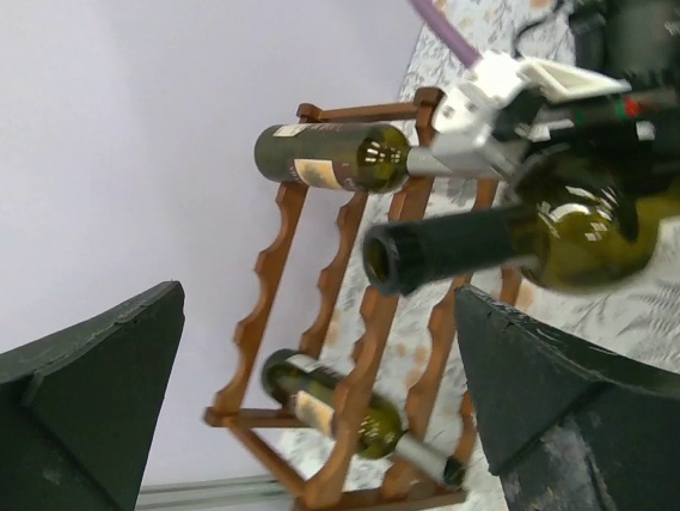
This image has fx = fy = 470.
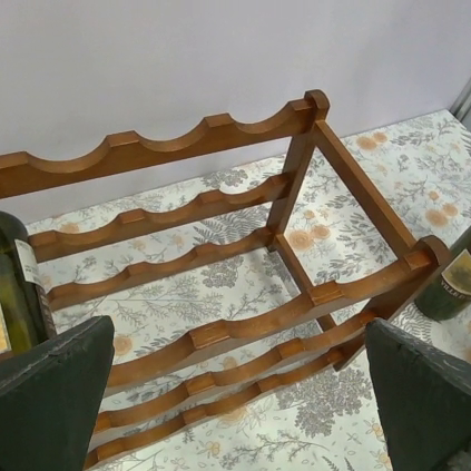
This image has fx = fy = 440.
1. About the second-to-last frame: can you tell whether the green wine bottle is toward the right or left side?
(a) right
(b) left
(a)
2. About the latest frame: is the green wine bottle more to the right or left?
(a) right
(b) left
(b)
